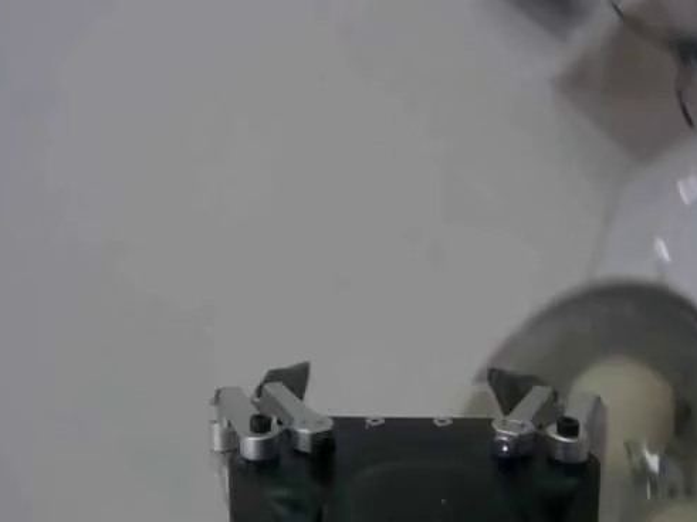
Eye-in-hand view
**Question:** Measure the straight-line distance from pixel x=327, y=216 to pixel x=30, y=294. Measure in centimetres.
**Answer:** It comes to 35 cm.

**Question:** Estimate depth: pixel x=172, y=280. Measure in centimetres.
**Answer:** The camera is 56 cm from pixel x=172, y=280.

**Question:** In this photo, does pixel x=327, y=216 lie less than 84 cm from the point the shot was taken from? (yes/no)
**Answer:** Yes

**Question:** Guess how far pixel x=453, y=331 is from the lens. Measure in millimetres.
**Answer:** Maybe 648 mm.

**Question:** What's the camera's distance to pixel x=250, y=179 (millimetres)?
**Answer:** Close to 624 mm.

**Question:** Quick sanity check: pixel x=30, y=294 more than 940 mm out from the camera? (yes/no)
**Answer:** No

